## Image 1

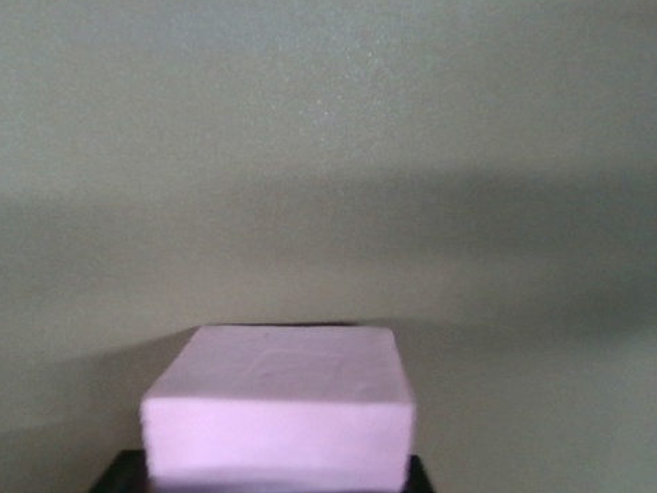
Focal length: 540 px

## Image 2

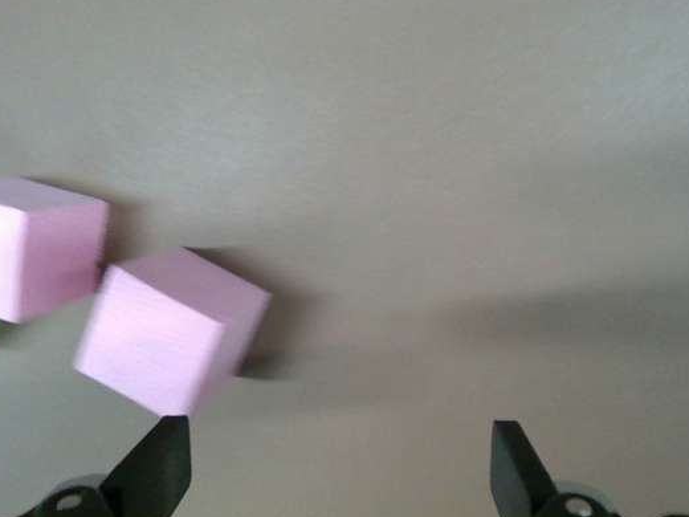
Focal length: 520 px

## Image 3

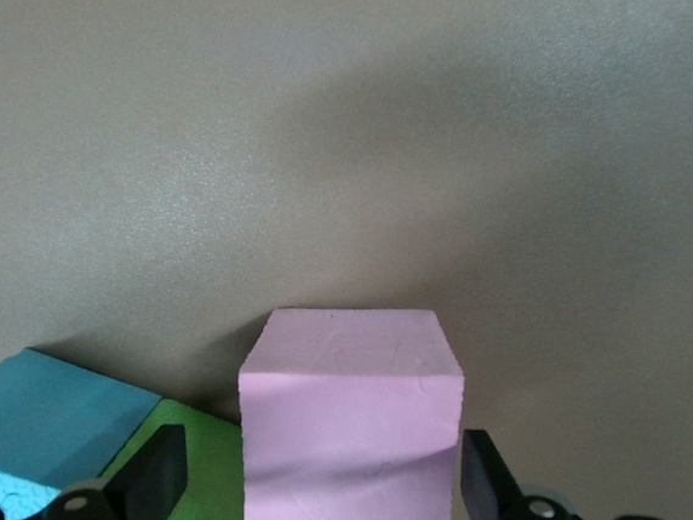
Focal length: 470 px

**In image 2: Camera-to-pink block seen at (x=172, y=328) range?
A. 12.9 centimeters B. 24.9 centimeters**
B

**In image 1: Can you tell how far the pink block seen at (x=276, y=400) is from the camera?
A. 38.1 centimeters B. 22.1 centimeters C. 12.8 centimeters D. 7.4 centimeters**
C

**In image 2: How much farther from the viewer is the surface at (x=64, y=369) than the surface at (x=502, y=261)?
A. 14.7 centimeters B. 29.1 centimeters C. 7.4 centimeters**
C

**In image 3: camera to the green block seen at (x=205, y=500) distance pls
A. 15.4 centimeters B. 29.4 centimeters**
A

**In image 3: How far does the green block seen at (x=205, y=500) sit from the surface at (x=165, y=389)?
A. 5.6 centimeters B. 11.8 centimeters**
A

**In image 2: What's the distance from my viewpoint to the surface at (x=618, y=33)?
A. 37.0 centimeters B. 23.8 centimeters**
B

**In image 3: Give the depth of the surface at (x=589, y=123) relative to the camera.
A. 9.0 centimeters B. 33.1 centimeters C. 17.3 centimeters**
C

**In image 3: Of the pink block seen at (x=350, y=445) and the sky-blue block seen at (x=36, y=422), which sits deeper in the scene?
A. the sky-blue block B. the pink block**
A

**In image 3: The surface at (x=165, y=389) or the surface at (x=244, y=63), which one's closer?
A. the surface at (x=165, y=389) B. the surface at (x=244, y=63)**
B

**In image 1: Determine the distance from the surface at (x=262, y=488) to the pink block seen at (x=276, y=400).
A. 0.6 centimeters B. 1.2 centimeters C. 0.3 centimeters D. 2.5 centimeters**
D

